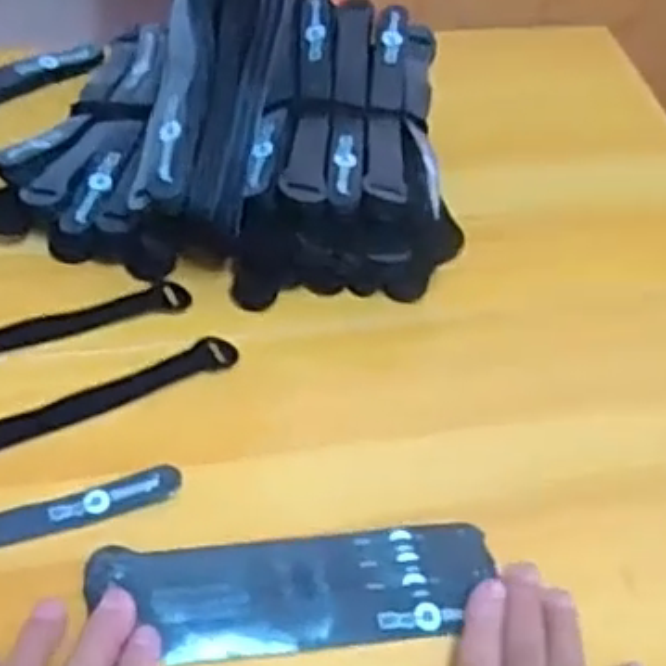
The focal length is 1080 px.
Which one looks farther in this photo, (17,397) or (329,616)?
(17,397)

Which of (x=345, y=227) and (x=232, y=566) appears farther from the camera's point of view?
(x=345, y=227)

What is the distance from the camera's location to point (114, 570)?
515 millimetres

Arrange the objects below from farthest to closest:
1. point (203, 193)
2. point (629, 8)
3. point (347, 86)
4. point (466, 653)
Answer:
point (629, 8)
point (347, 86)
point (203, 193)
point (466, 653)

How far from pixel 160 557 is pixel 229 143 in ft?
0.766

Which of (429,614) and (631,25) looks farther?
(631,25)

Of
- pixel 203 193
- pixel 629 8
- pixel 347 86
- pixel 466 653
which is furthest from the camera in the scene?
pixel 629 8

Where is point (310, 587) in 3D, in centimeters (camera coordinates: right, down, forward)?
(-1.1, 12.5, 53.1)

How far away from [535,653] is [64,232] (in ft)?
1.150

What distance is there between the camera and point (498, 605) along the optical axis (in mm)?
527

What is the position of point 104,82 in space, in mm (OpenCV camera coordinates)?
(-155, -170, 723)

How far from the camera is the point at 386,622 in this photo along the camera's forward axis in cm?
52.2

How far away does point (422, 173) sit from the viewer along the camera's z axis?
0.629m

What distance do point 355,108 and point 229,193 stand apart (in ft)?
0.387

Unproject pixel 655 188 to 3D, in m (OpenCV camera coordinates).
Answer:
(0.235, -0.106, 0.795)

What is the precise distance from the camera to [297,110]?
66.1 centimetres

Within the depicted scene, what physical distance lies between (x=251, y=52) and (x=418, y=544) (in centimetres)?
29.2

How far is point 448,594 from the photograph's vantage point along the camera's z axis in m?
0.534

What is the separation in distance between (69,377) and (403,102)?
0.885 feet

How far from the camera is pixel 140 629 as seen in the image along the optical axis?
1.621 feet

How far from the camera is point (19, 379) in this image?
0.605 m

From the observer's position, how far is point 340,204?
611 mm

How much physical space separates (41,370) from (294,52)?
25.7cm
